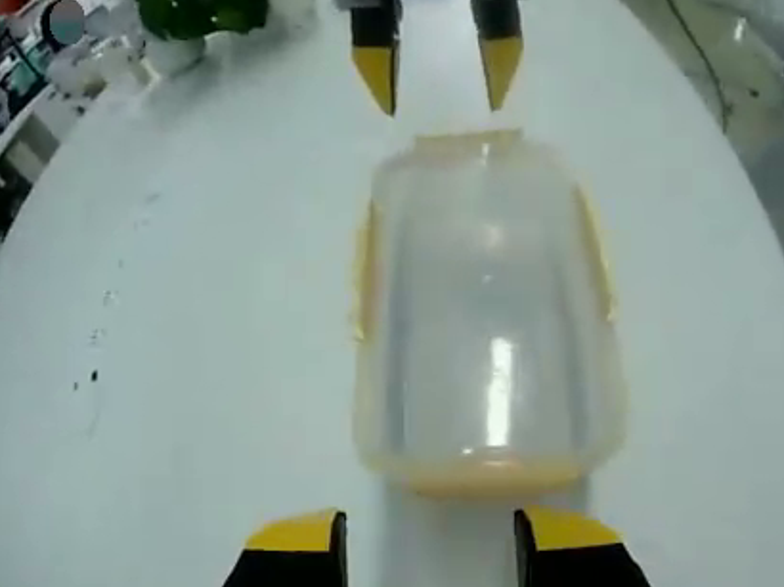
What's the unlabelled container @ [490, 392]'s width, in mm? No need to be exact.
160
